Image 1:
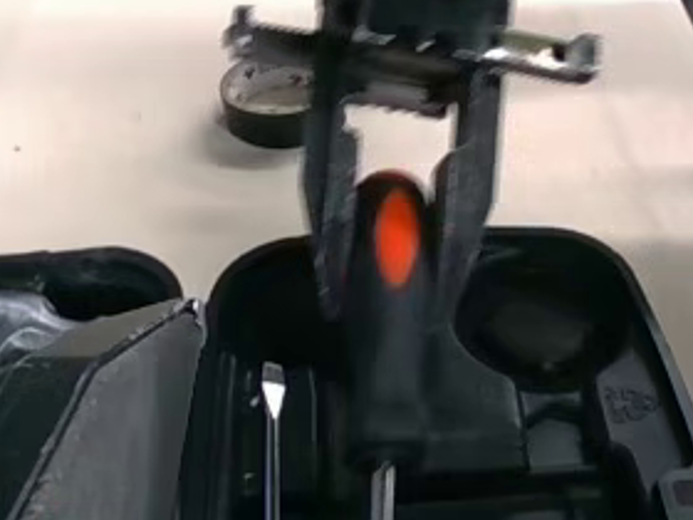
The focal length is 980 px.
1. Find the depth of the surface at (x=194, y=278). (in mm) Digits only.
352
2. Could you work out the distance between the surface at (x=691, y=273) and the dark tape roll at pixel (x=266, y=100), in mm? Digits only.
187
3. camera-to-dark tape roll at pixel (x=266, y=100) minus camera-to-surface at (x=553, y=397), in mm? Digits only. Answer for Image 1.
125
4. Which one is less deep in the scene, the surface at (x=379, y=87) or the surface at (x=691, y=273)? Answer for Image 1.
surface at (x=379, y=87)
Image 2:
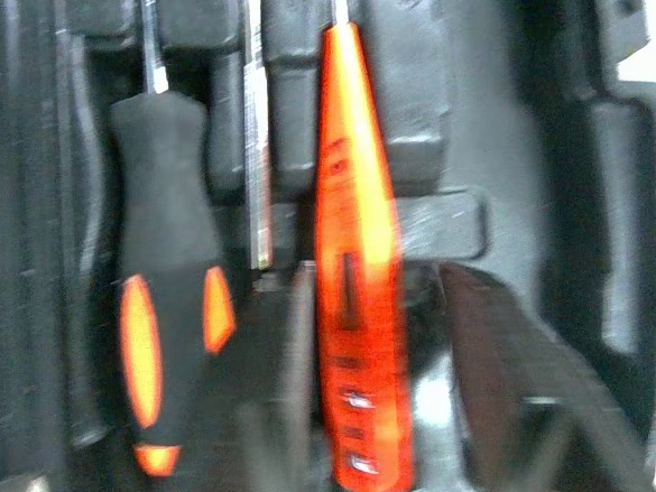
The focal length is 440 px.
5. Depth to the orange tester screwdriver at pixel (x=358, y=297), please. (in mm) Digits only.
106
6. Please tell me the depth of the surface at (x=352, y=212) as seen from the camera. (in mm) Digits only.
108
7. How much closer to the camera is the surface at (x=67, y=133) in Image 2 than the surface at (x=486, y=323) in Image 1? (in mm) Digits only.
201
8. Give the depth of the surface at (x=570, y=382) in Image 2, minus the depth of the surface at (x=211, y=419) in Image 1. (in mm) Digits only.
-217
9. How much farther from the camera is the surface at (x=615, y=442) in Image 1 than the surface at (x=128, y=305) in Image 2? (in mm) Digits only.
162
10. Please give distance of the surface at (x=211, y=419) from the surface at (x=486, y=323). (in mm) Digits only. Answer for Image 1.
91
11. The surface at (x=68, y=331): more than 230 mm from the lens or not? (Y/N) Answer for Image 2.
N.
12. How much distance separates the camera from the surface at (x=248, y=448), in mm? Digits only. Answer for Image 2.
61
